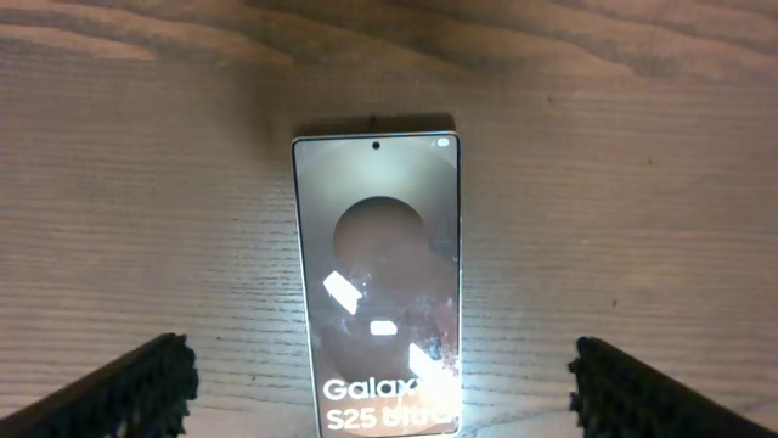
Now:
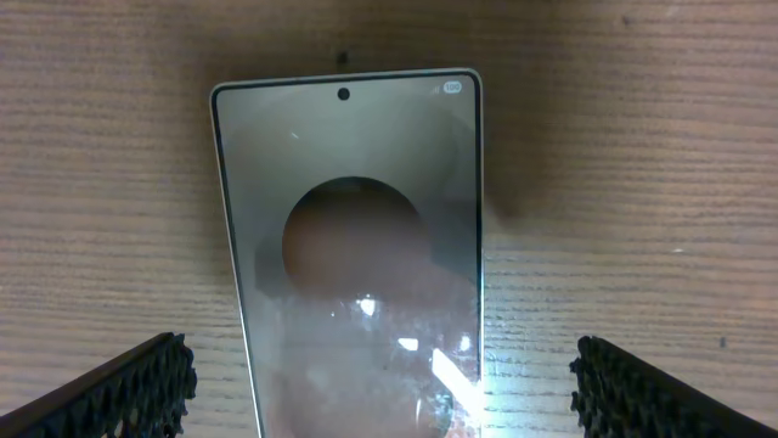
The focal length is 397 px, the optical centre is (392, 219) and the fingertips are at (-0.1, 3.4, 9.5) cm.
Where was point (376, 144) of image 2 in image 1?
[395, 176]
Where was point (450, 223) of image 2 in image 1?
[440, 224]
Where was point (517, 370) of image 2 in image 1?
[483, 323]
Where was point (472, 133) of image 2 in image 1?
[454, 170]
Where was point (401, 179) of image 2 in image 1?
[411, 198]
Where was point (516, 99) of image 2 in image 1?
[482, 147]
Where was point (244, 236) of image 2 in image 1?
[309, 234]
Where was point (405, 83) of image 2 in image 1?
[413, 139]
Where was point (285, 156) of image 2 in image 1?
[337, 183]
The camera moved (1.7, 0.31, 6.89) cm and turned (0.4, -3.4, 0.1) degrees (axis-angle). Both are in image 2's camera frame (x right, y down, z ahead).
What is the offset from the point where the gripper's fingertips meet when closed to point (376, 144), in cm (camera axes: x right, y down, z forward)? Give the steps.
Same point in image 1: (395, 176)
Lens distortion: small
With the camera's turn undone = (395, 176) rotated by (-0.4, 3.4, -0.1) degrees = (419, 179)
Disparity in x = 419 - 376 = 43 px
Pixels from centre = 419 - 392 = 27 px
Depth = (focal length * move right - pixels from centre * move ahead) / disparity = (397 * 1.7 - 27 * 6.89) / 43 = (674.9 - 186.03) / 43 = 488.87 / 43 = 11.4 cm
Right of the camera = (x - centre x) * depth / focal length = (376 - 392) * 11.4 / 397 = -0.5 cm
Down from the camera = (y - centre y) * depth / focal length = (144 - 219) * 11.4 / 397 = -2.2 cm
From the fingertips = (right, down, depth) - fingertips = (-0.5, -2.2, 11.4) - (-0.1, 3.4, 9.5) = (-0.4, -5.6, 1.9) cm
Between the fingers? no
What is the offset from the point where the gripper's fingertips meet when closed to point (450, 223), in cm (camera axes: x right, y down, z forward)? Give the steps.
Same point in image 1: (440, 224)
Lens distortion: small
With the camera's turn undone = (440, 224) rotated by (-0.4, 3.4, -0.1) degrees = (464, 227)
Disparity in x = 464 - 450 = 14 px
Pixels from centre = 464 - 392 = 72 px
Depth = (focal length * move right - pixels from centre * move ahead) / disparity = (397 * 1.7 - 72 * 6.89) / 14 = (674.9 - 496.08) / 14 = 178.82 / 14 = 12.8 cm
Right of the camera = (x - centre x) * depth / focal length = (450 - 392) * 12.8 / 397 = 1.9 cm
Down from the camera = (y - centre y) * depth / focal length = (223 - 219) * 12.8 / 397 = 0.1 cm
From the fingertips = (right, down, depth) - fingertips = (1.9, 0.1, 12.8) - (-0.1, 3.4, 9.5) = (2.0, -3.3, 3.3) cm
Between the fingers? no
